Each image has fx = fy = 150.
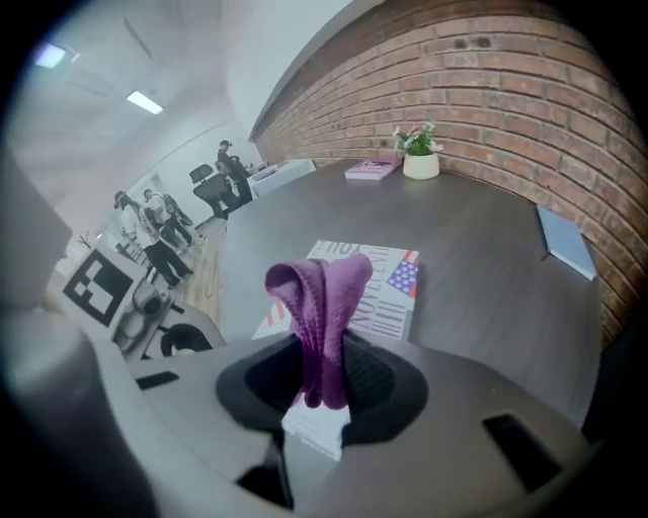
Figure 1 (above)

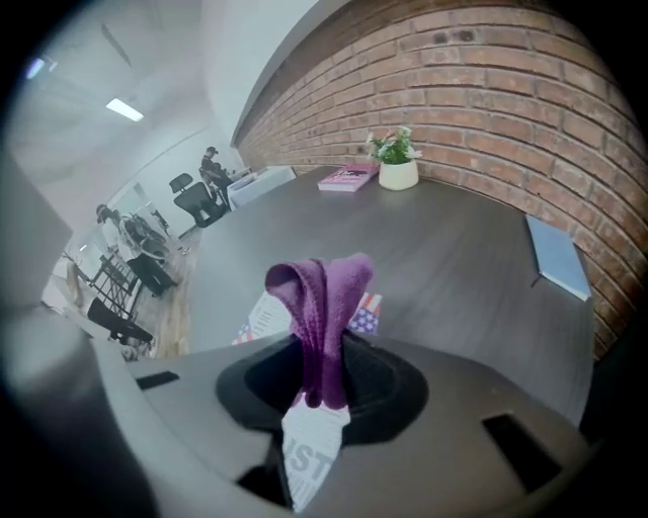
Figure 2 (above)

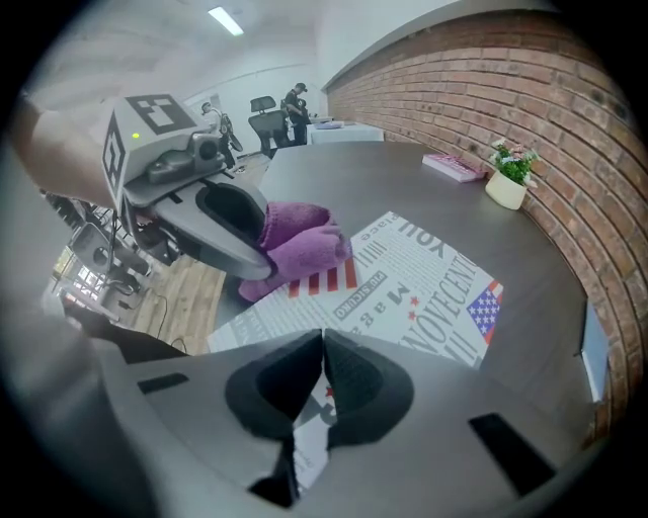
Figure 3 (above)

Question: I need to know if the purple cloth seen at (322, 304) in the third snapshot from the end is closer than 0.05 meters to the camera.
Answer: Nope

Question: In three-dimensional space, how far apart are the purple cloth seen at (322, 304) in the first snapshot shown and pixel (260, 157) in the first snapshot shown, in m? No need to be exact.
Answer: They're about 4.2 meters apart.

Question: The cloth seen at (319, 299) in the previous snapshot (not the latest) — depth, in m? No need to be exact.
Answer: Roughly 0.1 meters from the viewpoint.

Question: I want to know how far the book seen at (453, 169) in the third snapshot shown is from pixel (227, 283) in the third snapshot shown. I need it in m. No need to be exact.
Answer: They're about 0.6 meters apart.

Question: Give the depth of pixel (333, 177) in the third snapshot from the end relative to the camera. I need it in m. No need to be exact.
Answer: About 0.6 meters.

